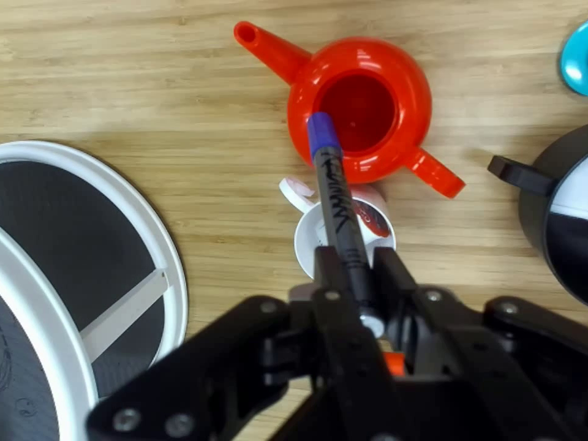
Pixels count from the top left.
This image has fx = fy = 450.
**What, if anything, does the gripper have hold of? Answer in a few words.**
A marker pen

**Range to the marker at 338,196 (centimetres)?**
19.3 centimetres

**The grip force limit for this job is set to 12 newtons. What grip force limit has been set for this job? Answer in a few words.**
12 newtons

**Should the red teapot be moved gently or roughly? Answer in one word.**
Gently

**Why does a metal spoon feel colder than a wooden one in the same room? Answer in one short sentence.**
Metal conducts heat away from your hand faster than wood does.

**Pixel 7,177 or the kettle at 409,117: which one is farther away from the camera?**
pixel 7,177

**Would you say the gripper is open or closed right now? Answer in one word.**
Closed

